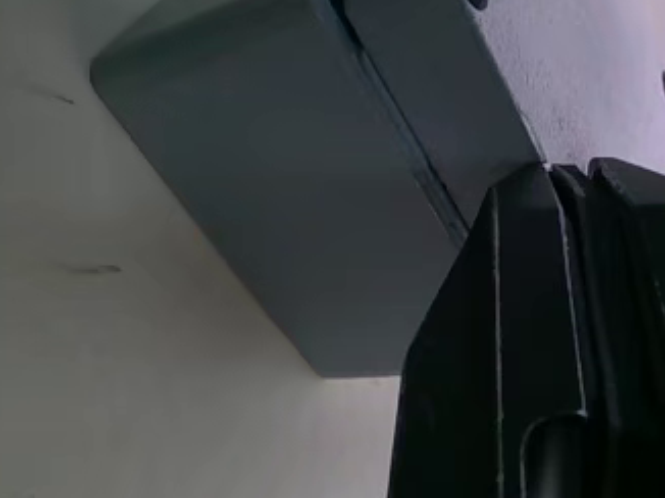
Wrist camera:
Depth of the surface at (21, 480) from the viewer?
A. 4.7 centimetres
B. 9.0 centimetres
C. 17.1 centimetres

B. 9.0 centimetres

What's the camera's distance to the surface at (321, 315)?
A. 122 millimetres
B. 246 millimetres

A. 122 millimetres

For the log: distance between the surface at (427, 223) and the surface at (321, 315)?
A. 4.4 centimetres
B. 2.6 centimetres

B. 2.6 centimetres

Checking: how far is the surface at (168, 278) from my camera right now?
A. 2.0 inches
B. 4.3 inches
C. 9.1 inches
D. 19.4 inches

B. 4.3 inches

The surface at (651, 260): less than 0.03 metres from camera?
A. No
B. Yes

A. No

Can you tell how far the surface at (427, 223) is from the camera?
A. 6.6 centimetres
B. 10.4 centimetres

B. 10.4 centimetres

